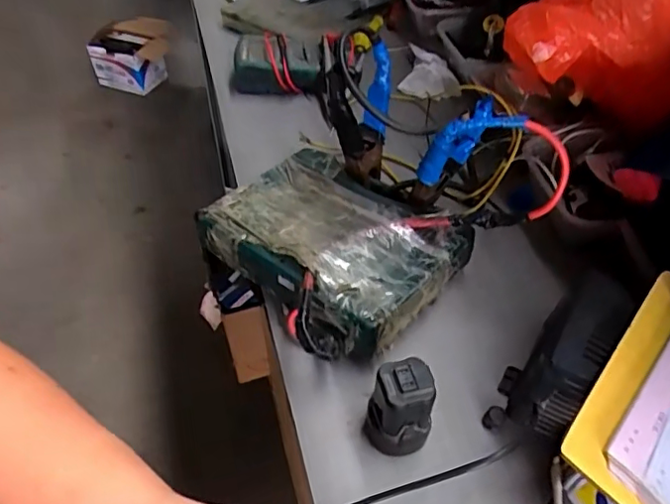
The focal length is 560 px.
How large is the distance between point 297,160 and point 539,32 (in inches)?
11.20

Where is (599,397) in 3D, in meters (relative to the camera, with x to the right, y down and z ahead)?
(0.179, 0.098, 0.379)

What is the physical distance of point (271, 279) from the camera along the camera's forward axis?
544 millimetres

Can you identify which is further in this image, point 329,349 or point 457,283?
point 457,283

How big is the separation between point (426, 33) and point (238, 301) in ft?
1.948

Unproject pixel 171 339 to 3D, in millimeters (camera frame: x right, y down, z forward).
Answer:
(-586, 315, 2006)

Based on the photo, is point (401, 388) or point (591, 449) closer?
point (591, 449)

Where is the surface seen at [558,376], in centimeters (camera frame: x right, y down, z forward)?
(16.0, 8.9, 40.0)

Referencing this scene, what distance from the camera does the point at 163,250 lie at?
6.639 feet

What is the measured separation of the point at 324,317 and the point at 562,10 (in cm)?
37.8

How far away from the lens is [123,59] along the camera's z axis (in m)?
2.534

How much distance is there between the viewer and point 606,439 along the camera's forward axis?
1.175 ft

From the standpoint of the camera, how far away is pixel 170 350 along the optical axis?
6.585ft

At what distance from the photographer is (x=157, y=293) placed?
2.027m

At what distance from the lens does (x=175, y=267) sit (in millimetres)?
1993

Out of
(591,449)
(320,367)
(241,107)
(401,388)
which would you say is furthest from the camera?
(241,107)

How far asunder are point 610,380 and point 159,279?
72.19 inches

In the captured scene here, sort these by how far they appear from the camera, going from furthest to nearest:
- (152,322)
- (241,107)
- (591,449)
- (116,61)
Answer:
1. (116,61)
2. (152,322)
3. (241,107)
4. (591,449)

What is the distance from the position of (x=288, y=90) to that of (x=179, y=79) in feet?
6.502

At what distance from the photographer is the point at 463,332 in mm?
520

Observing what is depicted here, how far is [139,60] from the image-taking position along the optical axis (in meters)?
2.491

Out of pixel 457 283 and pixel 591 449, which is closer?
pixel 591 449

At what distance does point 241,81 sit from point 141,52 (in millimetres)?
1938
